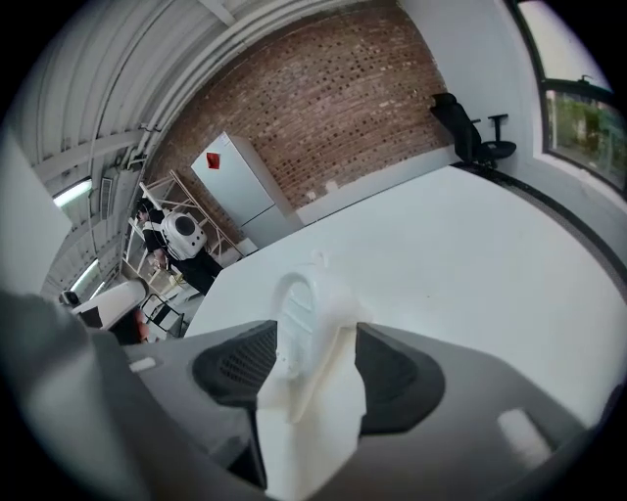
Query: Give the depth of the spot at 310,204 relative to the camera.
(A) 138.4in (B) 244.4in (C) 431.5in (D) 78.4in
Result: D
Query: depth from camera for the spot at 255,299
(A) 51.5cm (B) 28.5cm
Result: B
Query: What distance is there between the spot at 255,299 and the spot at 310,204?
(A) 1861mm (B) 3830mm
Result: A
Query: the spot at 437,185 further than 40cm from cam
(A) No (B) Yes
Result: A
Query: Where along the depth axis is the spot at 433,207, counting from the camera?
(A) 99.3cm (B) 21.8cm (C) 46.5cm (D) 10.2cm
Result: B
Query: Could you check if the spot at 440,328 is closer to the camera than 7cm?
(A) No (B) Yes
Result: A
